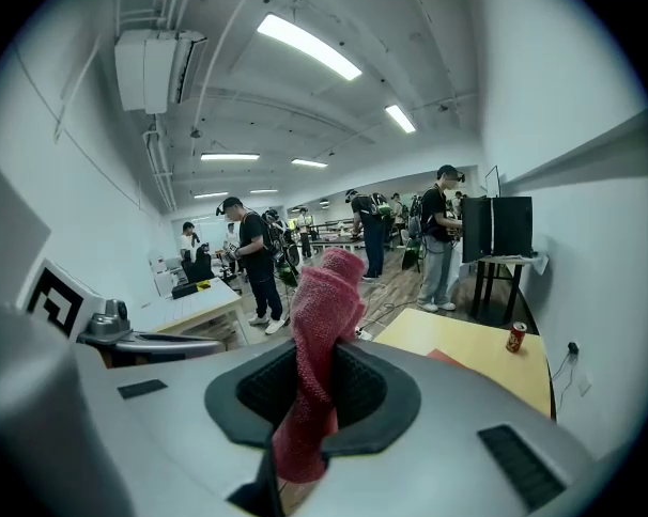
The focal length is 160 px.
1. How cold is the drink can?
Can't tell from a photo.
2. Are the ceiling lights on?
Yes, the ceiling lights are on.
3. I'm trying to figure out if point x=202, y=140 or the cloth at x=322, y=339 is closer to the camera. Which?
Point x=202, y=140 and the cloth at x=322, y=339 differ in depth, and the closer of them is the cloth at x=322, y=339.
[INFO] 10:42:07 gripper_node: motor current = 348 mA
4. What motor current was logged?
The logged motor current was 348 mA.
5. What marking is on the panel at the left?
A black and white square-block pattern.
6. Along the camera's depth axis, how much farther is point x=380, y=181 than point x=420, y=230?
The additional distance from the camera to point x=380, y=181, beyond point x=420, y=230, is 2.95 m.
